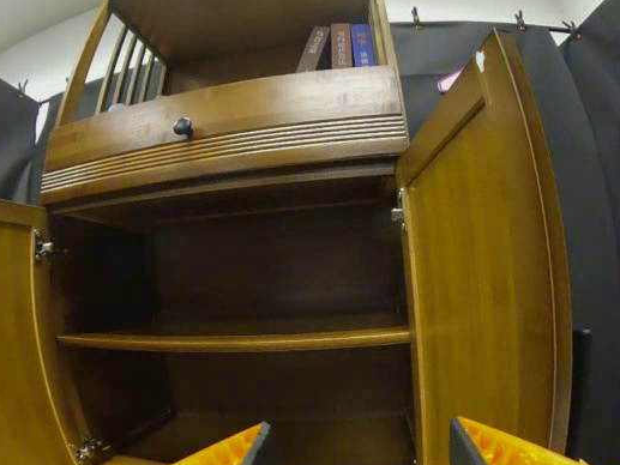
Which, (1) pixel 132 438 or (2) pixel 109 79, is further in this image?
(2) pixel 109 79

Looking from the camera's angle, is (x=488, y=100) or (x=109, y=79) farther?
(x=109, y=79)

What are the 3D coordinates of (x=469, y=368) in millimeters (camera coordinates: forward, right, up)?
(263, 122, -121)

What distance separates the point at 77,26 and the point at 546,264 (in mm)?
2664

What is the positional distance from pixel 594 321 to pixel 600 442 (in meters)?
0.448

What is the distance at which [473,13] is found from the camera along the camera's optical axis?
153.5 centimetres

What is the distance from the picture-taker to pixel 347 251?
2.703 feet

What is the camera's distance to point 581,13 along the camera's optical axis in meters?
1.272

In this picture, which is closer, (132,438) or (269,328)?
(269,328)

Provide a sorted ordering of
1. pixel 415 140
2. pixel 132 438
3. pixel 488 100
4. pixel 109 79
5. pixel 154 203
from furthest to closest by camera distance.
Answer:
pixel 109 79 → pixel 132 438 → pixel 154 203 → pixel 415 140 → pixel 488 100

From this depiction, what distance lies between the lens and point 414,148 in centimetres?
38.4

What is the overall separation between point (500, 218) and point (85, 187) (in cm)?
57.0

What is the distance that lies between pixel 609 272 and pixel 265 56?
1.179 metres

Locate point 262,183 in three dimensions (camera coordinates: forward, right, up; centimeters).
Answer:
(49.2, -6.3, 7.1)

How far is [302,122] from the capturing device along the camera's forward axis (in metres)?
0.485

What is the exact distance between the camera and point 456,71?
1.037 m

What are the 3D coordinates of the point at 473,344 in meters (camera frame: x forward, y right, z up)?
(0.256, 0.120, -0.095)

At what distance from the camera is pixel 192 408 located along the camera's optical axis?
86.7 centimetres

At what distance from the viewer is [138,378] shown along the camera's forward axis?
756mm

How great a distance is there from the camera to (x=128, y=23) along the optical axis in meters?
0.763

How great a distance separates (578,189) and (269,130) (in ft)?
2.959

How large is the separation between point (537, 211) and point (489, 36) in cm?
12.2

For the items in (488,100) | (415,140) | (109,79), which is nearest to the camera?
(488,100)
